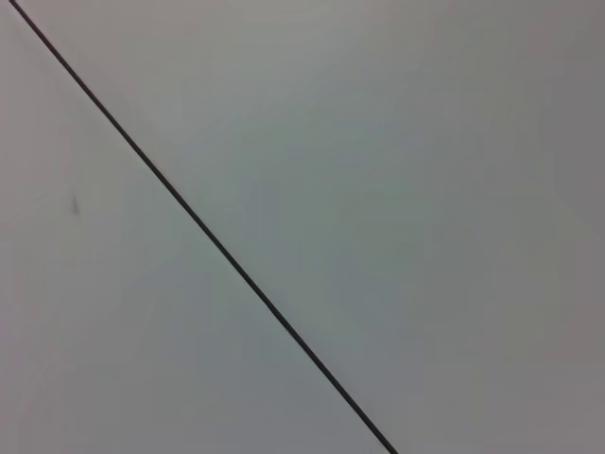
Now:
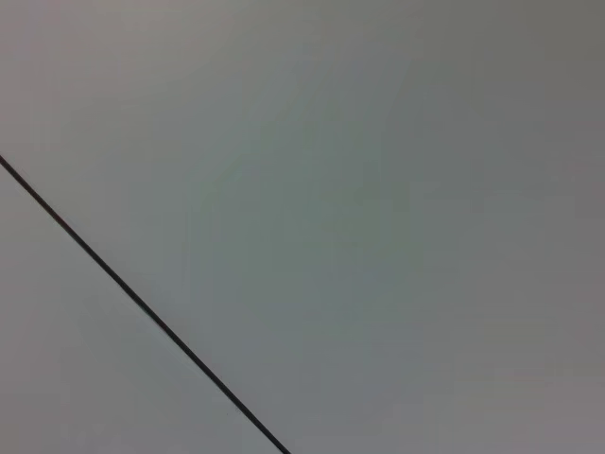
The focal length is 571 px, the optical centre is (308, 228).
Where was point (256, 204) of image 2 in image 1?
[406, 235]
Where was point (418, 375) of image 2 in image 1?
[580, 431]
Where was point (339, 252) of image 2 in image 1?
[494, 289]
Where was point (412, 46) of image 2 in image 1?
[580, 75]
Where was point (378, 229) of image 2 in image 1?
[538, 268]
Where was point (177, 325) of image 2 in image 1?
[322, 353]
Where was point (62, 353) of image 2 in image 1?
[212, 370]
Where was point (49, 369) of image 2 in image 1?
[199, 385]
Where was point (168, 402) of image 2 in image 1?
[311, 430]
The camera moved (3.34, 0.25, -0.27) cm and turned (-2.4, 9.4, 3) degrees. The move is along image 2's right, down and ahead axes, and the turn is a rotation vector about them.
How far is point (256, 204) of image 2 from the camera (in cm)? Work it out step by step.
In image 1: (406, 235)
Lens distortion: small
With the camera's turn undone = (406, 235) rotated by (2.4, -9.4, -3) degrees = (311, 208)
Shift in x = 311 − 256 = 55 px
Pixels from centre = 311 − 308 = 3 px
Depth = (focal length × move right − pixels from centre × move ahead) / shift = (571 × 3.34 − 3 × (-0.27)) / 55 = (1907.14 − (-0.81)) / 55 = 1907.95 / 55 = 34.7 cm
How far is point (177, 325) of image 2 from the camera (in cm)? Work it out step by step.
In image 1: (322, 353)
Lens distortion: small
With the camera's turn undone = (322, 353) rotated by (2.4, -9.4, -3) degrees = (234, 331)
Shift in x = 234 − 177 = 57 px
Pixels from centre = 234 − 308 = -74 px
Depth = (focal length × move right − pixels from centre × move ahead) / shift = (571 × 3.34 − (-74) × (-0.27)) / 57 = (1907.14 − 19.98) / 57 = 1887.16 / 57 = 33.1 cm
